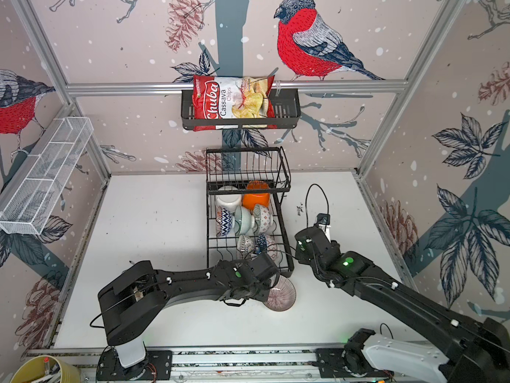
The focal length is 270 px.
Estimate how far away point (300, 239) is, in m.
0.63
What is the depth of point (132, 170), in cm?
126.6
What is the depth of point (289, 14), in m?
0.81
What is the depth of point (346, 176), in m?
1.23
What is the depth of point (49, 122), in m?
0.89
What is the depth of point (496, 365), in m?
0.43
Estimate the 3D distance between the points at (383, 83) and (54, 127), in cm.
113.2
